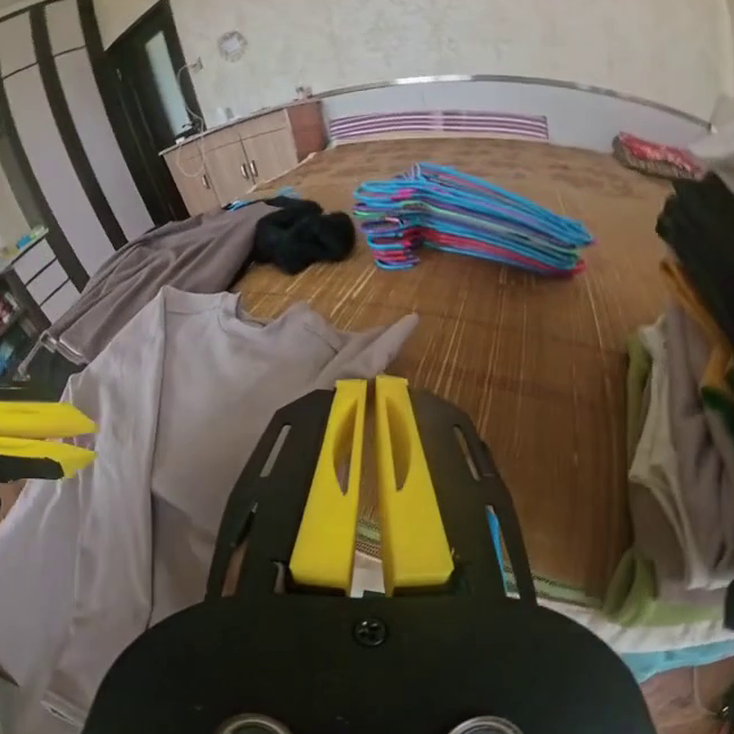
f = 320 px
Q: If you measured straight from pixel (374, 124) to pixel (609, 452) with a ruler, what would you get?
A: 255.3 cm
Q: quick q: pixel (374, 124) farther from cam than pixel (269, 344)?
A: yes
Q: Let me know the depth of pixel (564, 203).
A: 82.0 cm
Q: Can you tell how far pixel (476, 106) is from the camera?
A: 167.2 cm
Q: Pixel (144, 568) — depth?
A: 24.8 cm
Q: Along the viewing direction, how far away is pixel (632, 375)?
A: 33.1 cm
Q: So how far away from us is pixel (609, 452) in this picture?
A: 29.6 cm
